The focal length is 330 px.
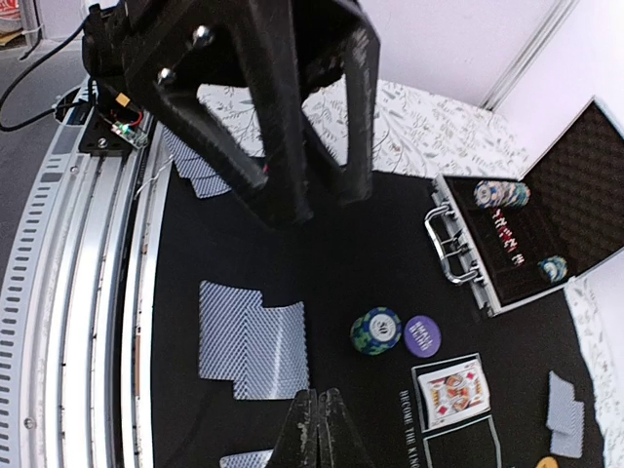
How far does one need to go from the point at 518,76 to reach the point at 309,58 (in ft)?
2.48

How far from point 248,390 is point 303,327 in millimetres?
79

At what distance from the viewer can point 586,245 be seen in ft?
1.28

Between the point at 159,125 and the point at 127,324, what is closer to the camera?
the point at 127,324

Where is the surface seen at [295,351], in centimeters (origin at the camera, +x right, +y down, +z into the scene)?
(-1.6, 10.8, 28.8)

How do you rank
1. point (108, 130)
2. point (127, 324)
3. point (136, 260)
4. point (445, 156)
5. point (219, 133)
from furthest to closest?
point (445, 156), point (108, 130), point (136, 260), point (127, 324), point (219, 133)

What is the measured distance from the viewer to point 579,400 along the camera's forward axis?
341mm

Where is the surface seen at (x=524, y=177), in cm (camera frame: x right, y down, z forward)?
(36.9, -9.5, 49.7)

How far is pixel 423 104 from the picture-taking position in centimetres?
58.9

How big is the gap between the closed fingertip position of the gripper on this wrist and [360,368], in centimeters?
22.4

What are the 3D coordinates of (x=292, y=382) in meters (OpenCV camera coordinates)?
(-0.018, 0.133, 0.272)

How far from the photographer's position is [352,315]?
1.067 feet

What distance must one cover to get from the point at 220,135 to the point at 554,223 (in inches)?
21.78

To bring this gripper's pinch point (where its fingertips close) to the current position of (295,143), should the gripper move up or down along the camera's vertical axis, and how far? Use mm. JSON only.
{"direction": "up", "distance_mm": 76}

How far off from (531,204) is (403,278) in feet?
0.99

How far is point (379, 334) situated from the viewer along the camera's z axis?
29.1cm

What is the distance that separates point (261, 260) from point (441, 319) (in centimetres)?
21.1

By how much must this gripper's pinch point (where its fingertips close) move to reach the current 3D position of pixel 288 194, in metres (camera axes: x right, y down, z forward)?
(-0.009, -0.063, 0.001)

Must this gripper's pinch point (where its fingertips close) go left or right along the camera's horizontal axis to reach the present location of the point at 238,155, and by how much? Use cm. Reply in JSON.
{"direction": "left", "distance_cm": 2.5}

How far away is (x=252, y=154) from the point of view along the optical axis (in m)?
0.40

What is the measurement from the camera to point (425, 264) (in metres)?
0.39

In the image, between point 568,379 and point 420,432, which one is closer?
point 420,432

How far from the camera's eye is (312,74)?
13.6 centimetres

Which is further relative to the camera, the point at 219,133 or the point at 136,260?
the point at 136,260

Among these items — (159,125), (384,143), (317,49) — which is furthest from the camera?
(384,143)

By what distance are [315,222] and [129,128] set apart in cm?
25.6

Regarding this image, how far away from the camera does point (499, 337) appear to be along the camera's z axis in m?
0.36
